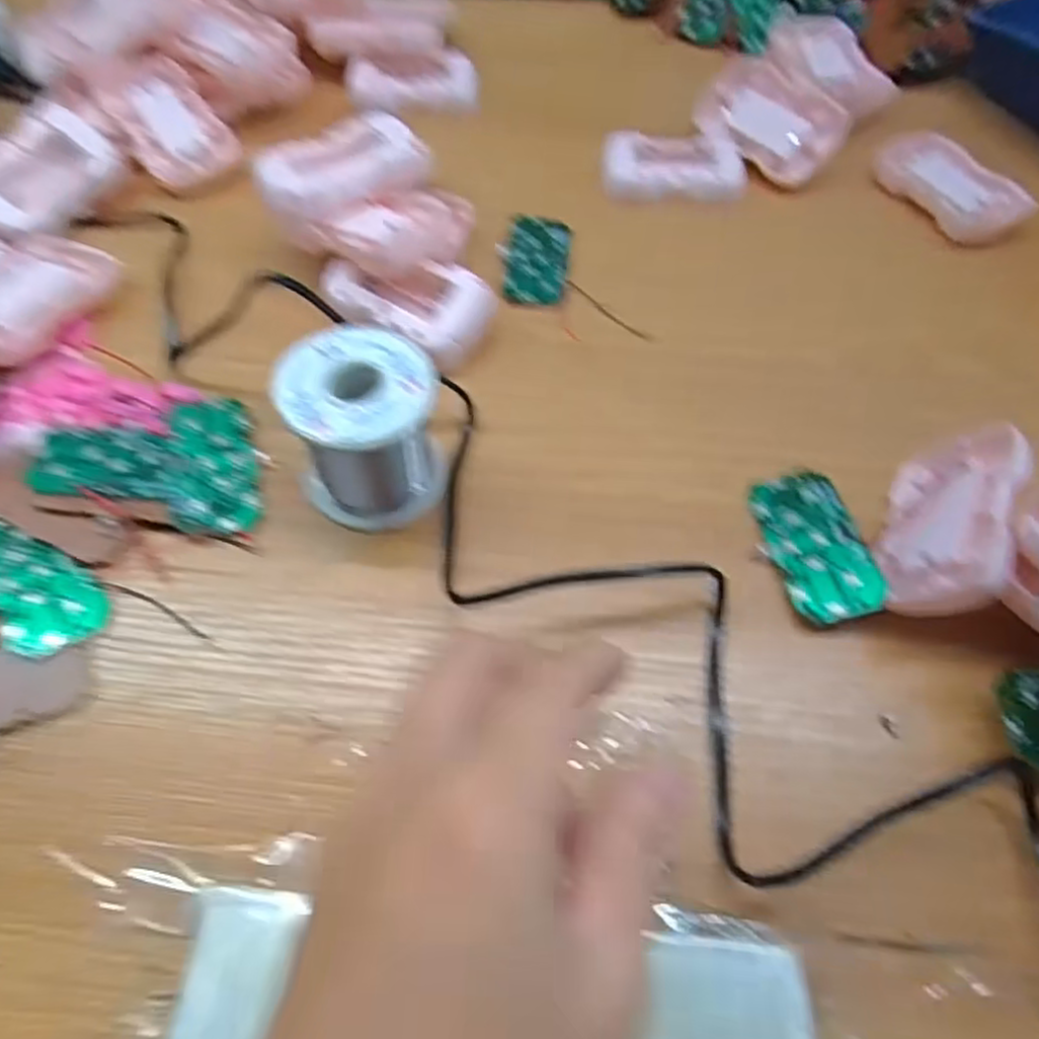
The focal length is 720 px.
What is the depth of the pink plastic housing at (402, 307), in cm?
37.5
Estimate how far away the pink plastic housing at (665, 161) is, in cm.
45.5
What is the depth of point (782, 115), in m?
0.458
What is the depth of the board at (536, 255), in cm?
41.8
